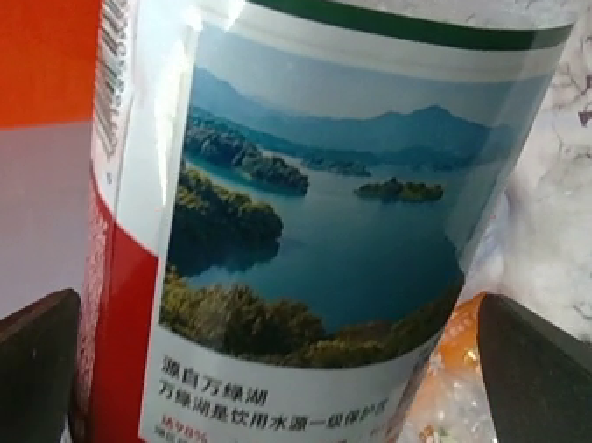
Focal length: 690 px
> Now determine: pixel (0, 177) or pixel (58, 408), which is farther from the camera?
pixel (0, 177)
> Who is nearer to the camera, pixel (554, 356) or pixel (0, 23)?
pixel (554, 356)
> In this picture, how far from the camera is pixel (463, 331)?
367 millimeters
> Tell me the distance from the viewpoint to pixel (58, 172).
707 millimeters
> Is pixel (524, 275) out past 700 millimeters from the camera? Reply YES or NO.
NO
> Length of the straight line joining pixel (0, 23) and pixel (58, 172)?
310 millimeters
